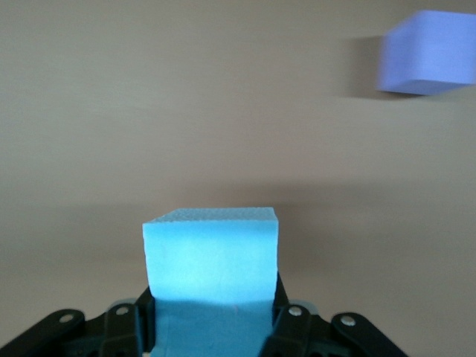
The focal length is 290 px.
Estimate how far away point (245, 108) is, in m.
0.314
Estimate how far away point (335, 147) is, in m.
0.325
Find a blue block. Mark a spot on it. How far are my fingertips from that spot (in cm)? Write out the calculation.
Where the fingertips would meet: at (220, 284), depth ≈ 16.4 cm
Blue block: at (212, 256), depth ≈ 11.9 cm
Forward = object depth - fingertip depth = 11.9 - 16.4 = -4.5 cm
Right of the fingertips ≈ -0.1 cm
Down from the fingertips ≈ -2.8 cm
Straight-line distance = √(forward² + right² + down²) = √((-4.5)² + (-0.1)² + (-2.8)²) = 5.3 cm
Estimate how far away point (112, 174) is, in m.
0.314
